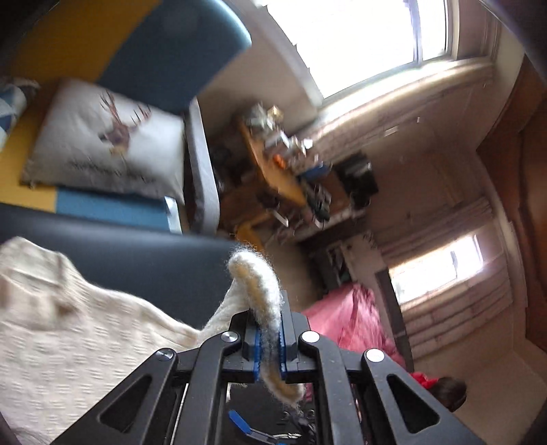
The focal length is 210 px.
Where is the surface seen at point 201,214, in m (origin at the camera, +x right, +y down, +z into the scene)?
(-0.181, -0.059, 0.540)

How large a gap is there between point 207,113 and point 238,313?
1.166 m

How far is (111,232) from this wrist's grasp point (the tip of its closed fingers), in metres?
0.317

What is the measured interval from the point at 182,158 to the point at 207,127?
0.580m

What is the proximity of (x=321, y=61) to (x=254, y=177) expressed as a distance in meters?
0.869

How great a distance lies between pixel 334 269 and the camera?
2.658 metres

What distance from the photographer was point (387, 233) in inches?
101.67

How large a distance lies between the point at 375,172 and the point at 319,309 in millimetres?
1834

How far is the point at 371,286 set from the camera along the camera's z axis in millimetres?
2582

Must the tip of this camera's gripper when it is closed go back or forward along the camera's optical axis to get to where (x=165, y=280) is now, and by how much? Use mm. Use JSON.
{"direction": "forward", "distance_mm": 221}

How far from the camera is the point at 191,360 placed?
66 millimetres

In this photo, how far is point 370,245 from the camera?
8.630 feet

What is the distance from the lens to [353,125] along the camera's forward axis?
1.197m

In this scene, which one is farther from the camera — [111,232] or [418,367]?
[418,367]

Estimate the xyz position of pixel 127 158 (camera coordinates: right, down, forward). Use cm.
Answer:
(-38.4, -21.1, 44.5)

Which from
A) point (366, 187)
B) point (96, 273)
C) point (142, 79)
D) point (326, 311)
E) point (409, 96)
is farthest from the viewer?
point (366, 187)

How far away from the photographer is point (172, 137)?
1.878 ft

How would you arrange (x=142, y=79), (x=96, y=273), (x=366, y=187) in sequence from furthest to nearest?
1. (x=366, y=187)
2. (x=142, y=79)
3. (x=96, y=273)

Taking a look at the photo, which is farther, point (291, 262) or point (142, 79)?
point (291, 262)

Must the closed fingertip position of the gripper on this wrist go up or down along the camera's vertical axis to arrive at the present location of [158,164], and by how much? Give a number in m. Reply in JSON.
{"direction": "up", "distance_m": 0.248}

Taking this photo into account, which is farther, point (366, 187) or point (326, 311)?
point (366, 187)

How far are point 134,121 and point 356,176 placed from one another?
2.301 m

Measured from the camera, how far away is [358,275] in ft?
8.703

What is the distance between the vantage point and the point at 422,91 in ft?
2.852

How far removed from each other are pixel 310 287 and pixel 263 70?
2311 mm

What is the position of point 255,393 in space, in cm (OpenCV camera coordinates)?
(-3.2, 36.3, 38.7)

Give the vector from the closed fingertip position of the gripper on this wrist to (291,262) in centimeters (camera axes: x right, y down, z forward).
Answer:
(24.0, 25.4, 219.4)
